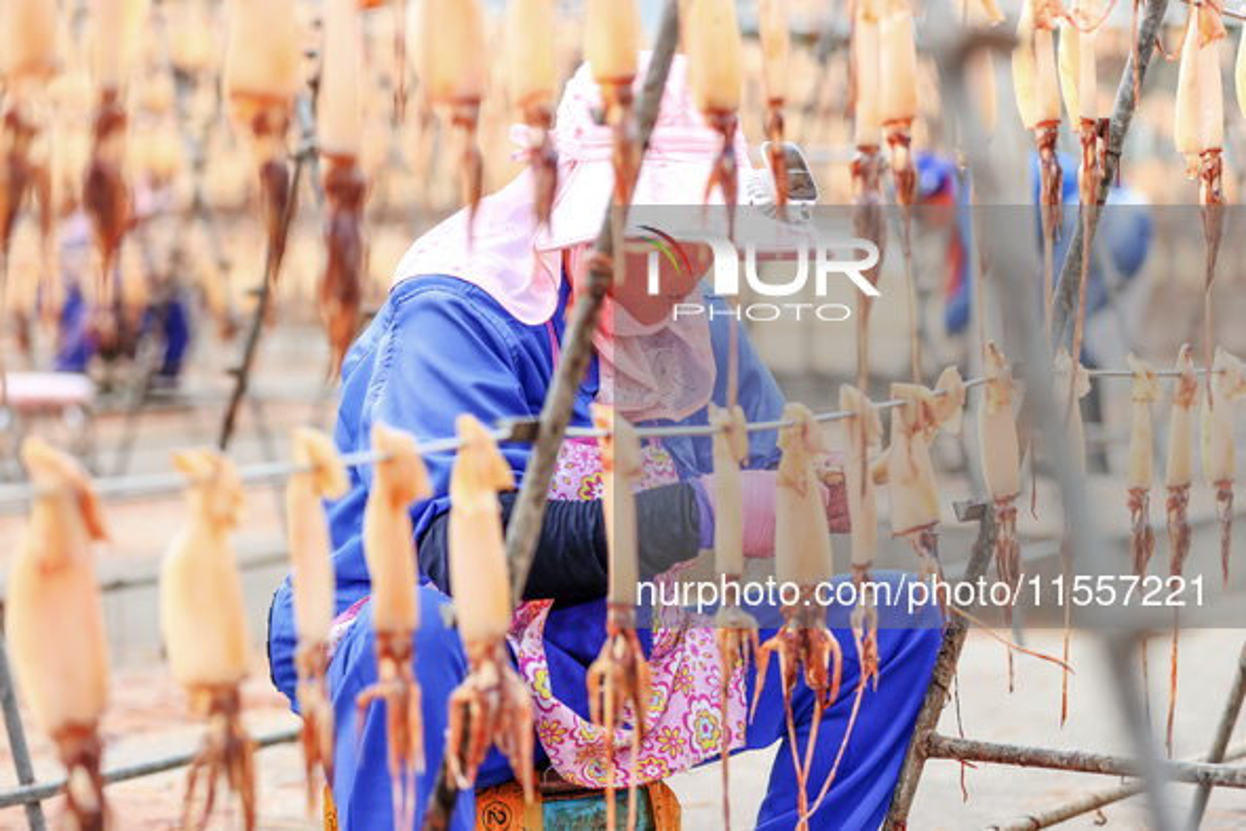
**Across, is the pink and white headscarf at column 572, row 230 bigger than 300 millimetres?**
yep

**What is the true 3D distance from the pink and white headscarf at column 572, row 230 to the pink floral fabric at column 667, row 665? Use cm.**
Close to 56.0 centimetres.

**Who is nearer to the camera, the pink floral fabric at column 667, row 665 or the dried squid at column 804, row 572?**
Should be the dried squid.

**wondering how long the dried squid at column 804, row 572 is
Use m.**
About 0.449 metres.

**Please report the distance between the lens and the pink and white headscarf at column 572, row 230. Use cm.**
It's 258.2 centimetres away.

